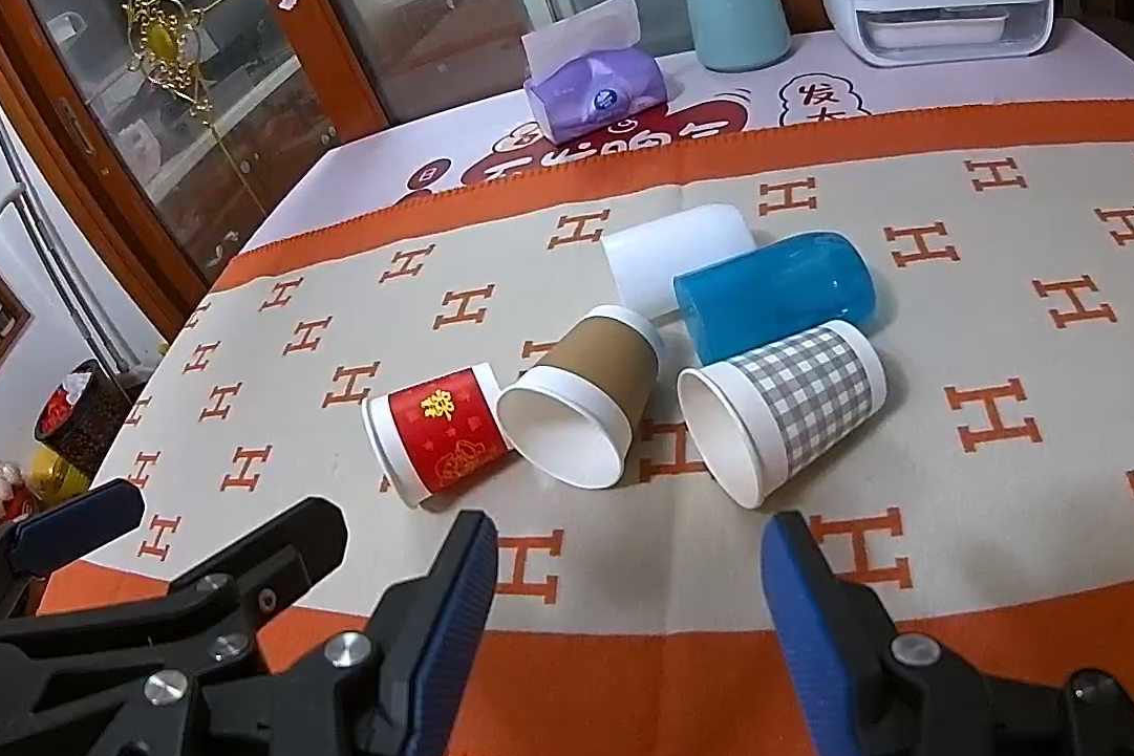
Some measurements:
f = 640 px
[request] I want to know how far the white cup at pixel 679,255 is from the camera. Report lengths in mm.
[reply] In camera coordinates, the white cup at pixel 679,255 has a depth of 386mm.
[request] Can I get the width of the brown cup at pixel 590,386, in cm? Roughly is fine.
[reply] A gripper closing on the brown cup at pixel 590,386 needs an opening of about 6cm.
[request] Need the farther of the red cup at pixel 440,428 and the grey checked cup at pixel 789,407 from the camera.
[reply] Between the red cup at pixel 440,428 and the grey checked cup at pixel 789,407, the one lying at greater depth is the red cup.
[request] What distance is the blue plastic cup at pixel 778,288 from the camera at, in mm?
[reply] From where the picture was taken, the blue plastic cup at pixel 778,288 is about 337mm away.
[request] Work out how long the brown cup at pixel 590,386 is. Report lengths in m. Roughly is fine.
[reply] At full length, the brown cup at pixel 590,386 measures close to 0.10m.
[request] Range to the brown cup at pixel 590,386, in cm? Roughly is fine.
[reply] Measured from the camera, the brown cup at pixel 590,386 is 32cm away.
